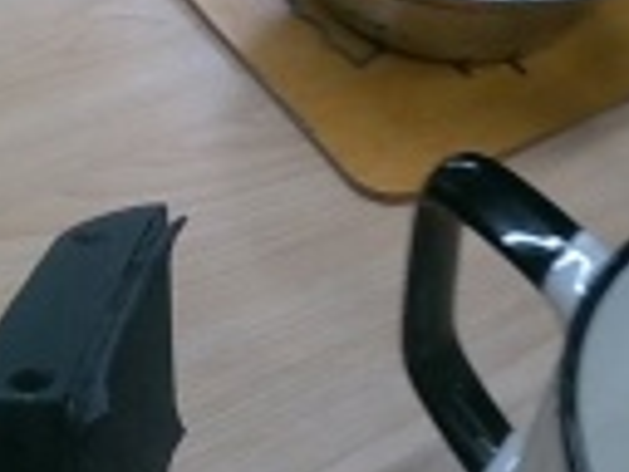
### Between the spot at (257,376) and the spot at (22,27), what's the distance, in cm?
14.3cm.

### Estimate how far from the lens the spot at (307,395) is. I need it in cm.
24.3cm.

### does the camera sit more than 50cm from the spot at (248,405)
No.

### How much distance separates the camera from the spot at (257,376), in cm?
24.5cm.

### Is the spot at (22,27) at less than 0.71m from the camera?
Yes.

